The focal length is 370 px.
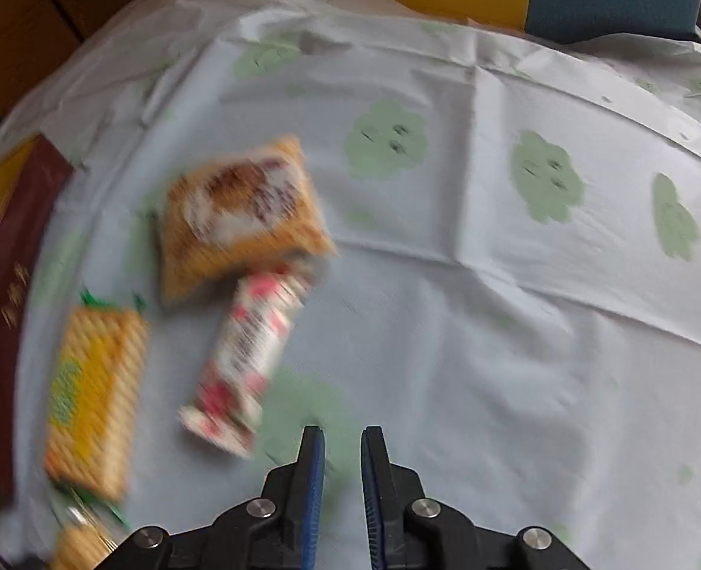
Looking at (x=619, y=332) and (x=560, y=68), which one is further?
(x=560, y=68)

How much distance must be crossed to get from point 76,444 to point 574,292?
0.246m

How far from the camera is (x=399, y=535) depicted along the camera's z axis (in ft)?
0.203

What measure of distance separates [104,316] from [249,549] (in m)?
0.137

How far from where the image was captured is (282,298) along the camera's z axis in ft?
0.503

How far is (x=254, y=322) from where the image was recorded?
0.472 feet

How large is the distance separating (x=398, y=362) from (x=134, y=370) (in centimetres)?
12.0

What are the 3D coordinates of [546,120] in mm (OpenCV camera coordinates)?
(127, -112, 197)

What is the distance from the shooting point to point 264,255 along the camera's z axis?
15.4cm

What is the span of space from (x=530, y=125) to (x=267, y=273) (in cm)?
18.3

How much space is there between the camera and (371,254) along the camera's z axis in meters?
0.168

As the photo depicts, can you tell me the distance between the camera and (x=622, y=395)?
0.424ft

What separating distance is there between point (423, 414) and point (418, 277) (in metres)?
0.060

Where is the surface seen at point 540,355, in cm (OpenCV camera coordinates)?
(8.3, 2.8, 14.2)

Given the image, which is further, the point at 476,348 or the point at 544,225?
the point at 544,225

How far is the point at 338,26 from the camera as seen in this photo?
256 mm

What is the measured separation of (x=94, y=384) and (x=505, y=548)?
0.556ft

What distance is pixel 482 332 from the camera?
148 mm

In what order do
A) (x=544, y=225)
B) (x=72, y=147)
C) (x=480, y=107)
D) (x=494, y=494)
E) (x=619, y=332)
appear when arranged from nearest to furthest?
(x=494, y=494)
(x=619, y=332)
(x=544, y=225)
(x=480, y=107)
(x=72, y=147)

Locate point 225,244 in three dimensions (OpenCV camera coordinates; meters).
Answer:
(-0.054, -0.019, 0.153)

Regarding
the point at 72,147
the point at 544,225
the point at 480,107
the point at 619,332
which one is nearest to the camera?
the point at 619,332

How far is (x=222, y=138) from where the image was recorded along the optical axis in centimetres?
21.1

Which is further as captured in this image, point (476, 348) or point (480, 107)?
point (480, 107)
